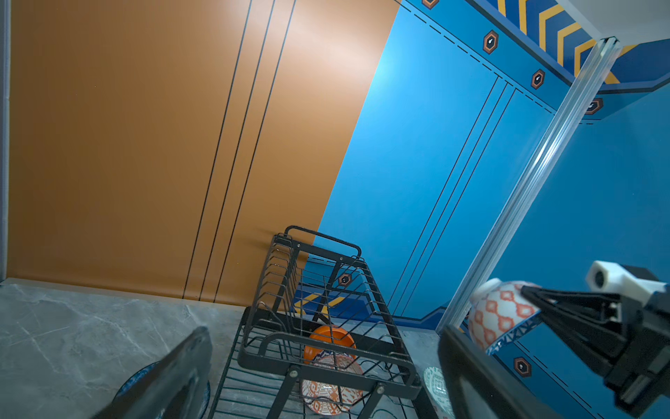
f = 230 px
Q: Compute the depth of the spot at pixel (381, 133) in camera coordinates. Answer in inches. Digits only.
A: 22.8
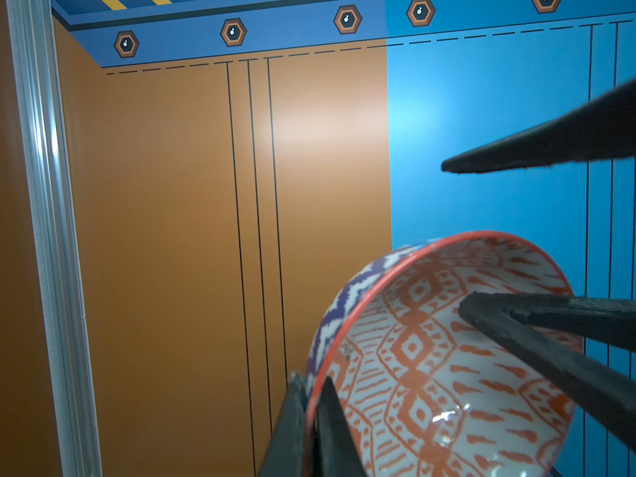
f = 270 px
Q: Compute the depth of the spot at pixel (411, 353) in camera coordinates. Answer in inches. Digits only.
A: 5.2
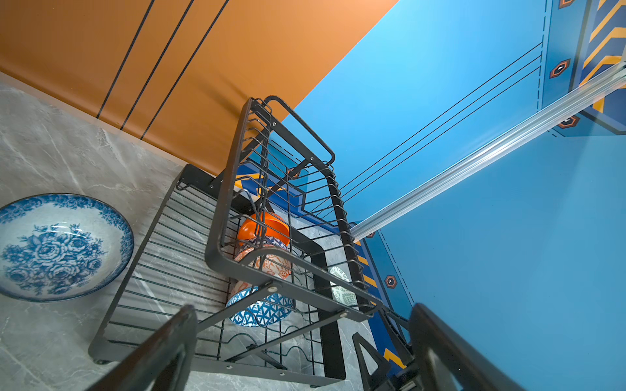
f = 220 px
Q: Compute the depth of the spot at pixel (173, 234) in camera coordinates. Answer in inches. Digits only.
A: 15.2
